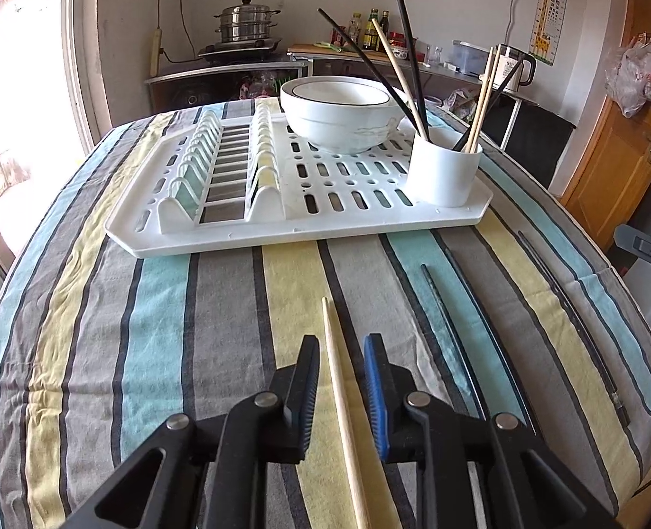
Prompt: Distance between point (246, 276) and point (133, 399) please
Give it in cm.
Response: 11.7

Prompt: For this image, determine the depth of point (344, 138). Give it in cm.
Response: 29.1

Prompt: Distance from camera to point (227, 230): does it exceed 10 centimeters?
Response: yep

Prompt: Need the closer of point (246, 276) and point (531, 138) to the camera.
Response: point (246, 276)

Prompt: Next: point (133, 399) or point (212, 210), which is closer to the camera?
Response: point (133, 399)

Prompt: What's the distance to point (475, 236) from the camera position, in cm?
Response: 25.4

